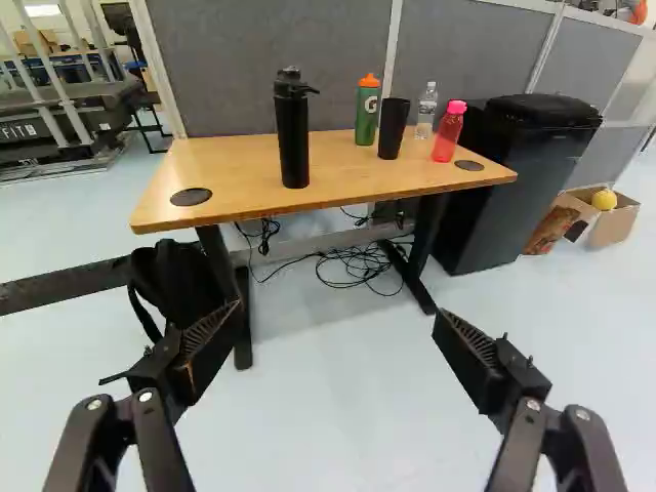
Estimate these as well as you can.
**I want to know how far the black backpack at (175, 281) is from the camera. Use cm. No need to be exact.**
88cm.

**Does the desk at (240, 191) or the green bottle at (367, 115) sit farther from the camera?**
The green bottle sits farther back.

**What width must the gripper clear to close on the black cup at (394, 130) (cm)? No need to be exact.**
It's about 8cm across.

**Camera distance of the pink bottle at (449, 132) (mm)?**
Depth: 762mm.

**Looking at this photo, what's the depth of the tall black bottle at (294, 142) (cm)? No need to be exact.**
57cm or so.

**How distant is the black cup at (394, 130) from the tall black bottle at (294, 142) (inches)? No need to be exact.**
Just about 14in.

